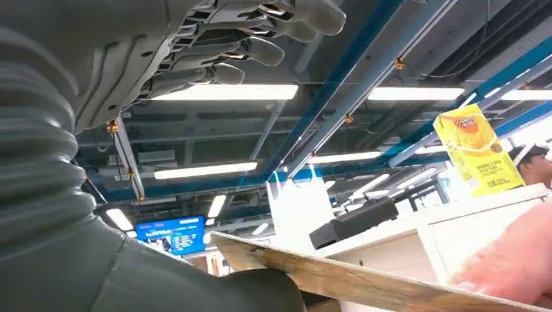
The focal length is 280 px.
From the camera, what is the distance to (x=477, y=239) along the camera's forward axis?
0.971 ft

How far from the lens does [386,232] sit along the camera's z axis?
1.157 feet

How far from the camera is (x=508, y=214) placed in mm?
316

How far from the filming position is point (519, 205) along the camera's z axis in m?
0.324

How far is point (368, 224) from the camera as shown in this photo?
50.0cm
